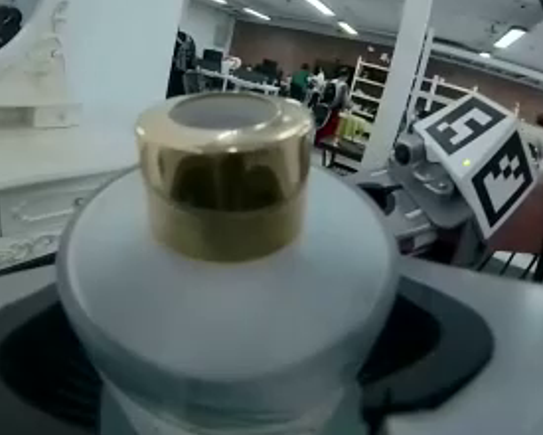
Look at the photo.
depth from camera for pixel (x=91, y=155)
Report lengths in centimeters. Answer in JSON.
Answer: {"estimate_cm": 75.1}
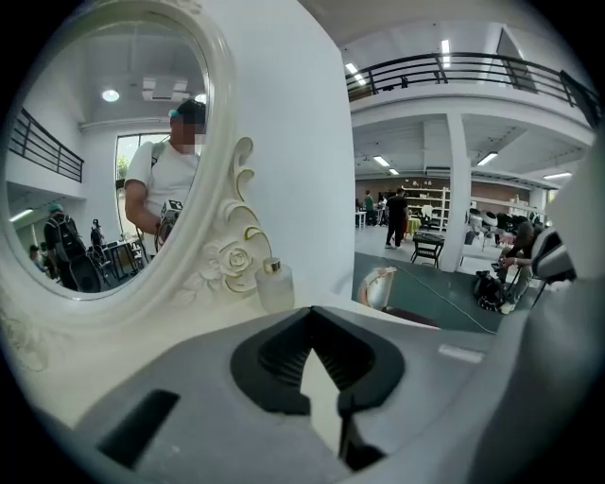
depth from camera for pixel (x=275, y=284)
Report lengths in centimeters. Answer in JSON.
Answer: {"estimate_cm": 25.4}
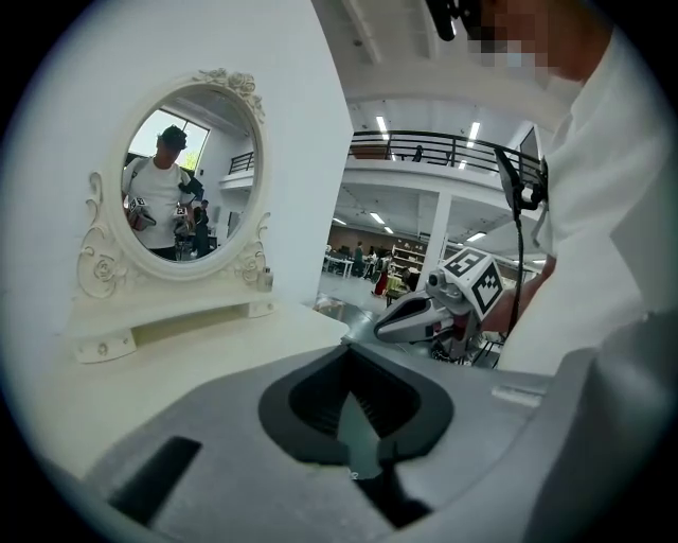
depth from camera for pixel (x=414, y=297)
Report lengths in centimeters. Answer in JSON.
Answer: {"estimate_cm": 24.6}
